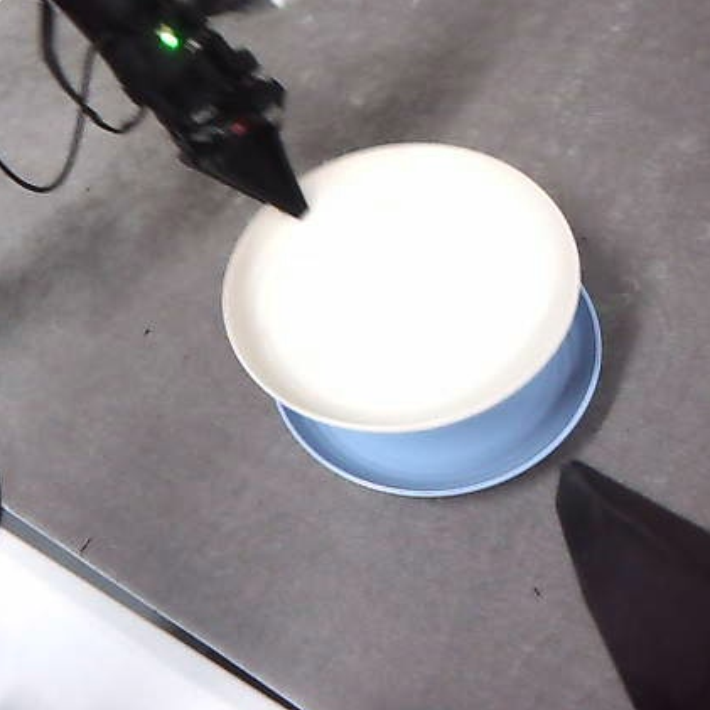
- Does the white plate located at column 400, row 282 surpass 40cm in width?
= no
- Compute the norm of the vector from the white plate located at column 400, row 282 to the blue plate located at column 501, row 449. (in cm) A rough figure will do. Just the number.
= 11
